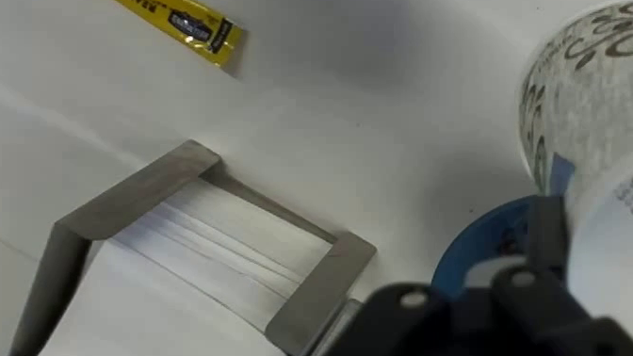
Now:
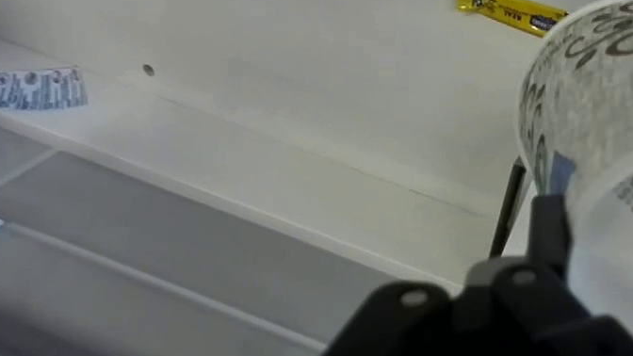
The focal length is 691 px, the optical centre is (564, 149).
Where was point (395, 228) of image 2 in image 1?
out of view
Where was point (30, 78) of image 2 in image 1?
out of view
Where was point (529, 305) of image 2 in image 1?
on the gripper
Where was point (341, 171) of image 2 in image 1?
out of view
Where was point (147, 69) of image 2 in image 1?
out of view
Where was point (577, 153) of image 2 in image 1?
moved
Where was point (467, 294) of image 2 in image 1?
on the gripper
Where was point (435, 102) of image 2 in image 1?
[16, 99]
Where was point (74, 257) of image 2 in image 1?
out of view
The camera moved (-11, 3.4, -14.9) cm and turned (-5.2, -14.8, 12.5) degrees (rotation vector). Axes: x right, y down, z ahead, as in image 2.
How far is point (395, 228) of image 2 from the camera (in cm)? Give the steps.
Match in image 1: out of view, so can't triangulate
Depth: about 70.0 cm
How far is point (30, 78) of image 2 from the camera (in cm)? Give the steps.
Match in image 1: out of view, so can't triangulate
Depth: about 60.7 cm
